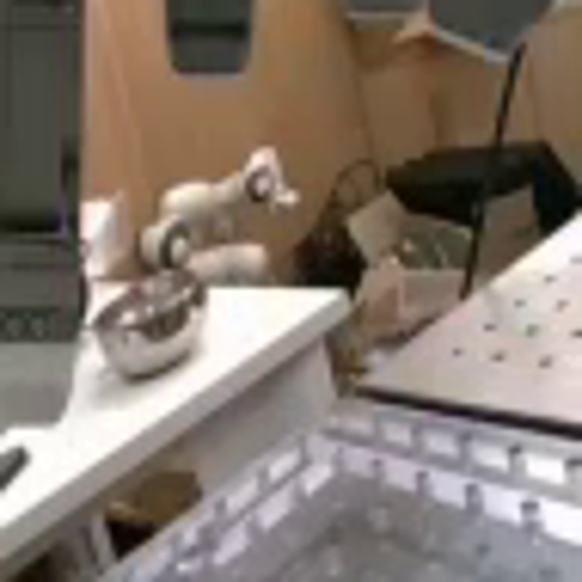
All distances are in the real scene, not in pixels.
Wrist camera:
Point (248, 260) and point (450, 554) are 2.482 meters apart.
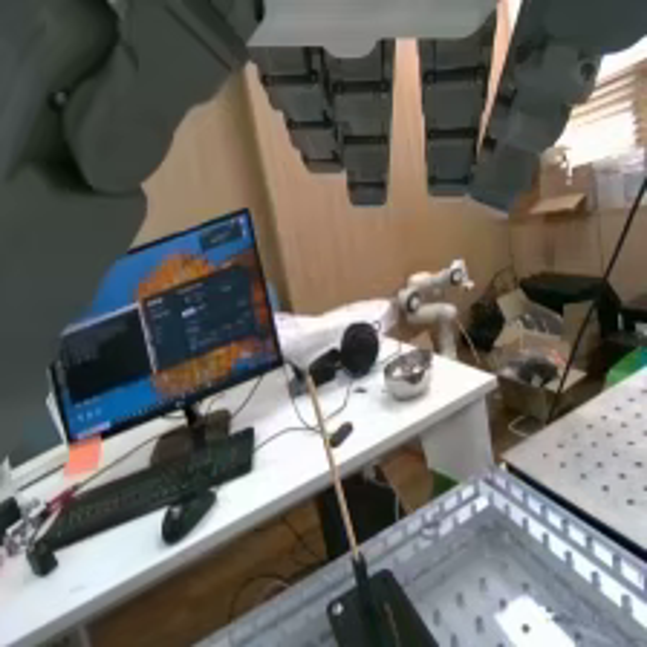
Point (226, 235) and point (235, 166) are 1.768 meters apart.
